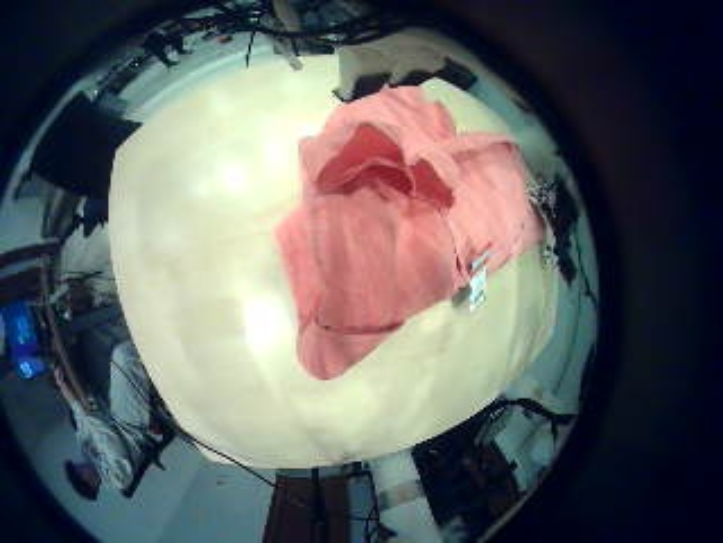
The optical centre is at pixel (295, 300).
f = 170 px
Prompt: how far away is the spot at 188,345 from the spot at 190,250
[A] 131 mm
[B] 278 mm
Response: A

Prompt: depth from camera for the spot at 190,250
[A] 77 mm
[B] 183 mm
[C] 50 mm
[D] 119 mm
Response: B

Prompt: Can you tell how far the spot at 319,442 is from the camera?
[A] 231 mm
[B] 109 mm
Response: A

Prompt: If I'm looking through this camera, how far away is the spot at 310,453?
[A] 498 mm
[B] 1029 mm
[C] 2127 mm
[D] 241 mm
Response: D

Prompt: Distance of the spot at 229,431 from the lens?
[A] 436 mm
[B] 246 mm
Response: B

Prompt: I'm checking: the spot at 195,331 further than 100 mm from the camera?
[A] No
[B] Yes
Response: B

